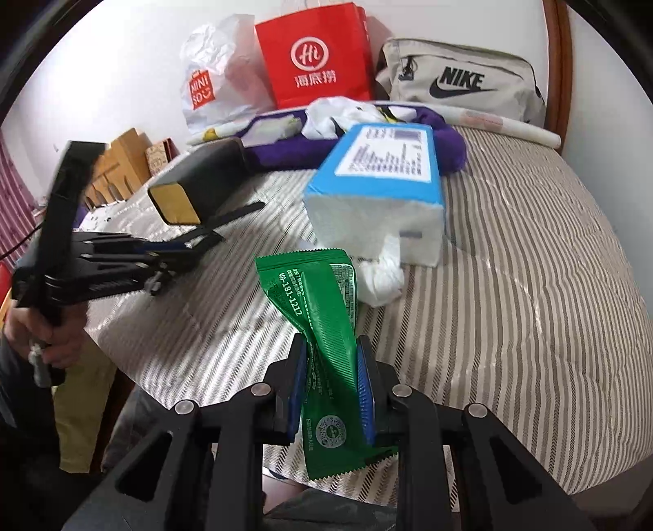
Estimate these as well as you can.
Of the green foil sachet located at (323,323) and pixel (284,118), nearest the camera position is the green foil sachet located at (323,323).
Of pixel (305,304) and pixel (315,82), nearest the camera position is pixel (305,304).
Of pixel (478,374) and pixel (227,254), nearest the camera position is pixel (478,374).
